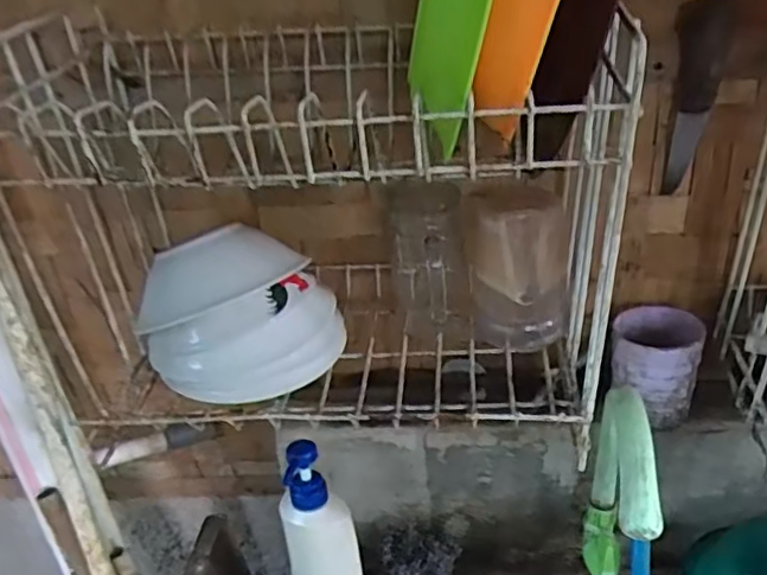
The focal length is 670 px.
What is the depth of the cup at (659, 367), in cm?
66.5
